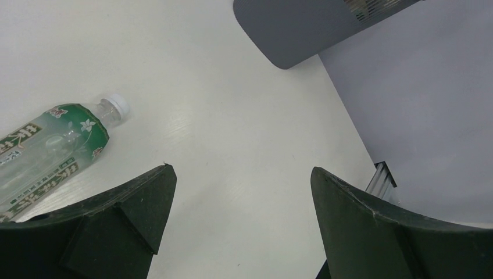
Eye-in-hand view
Question: Is 0.1m more than the distance from the fingertips to the white-capped green-labelled bottle?
Answer: no

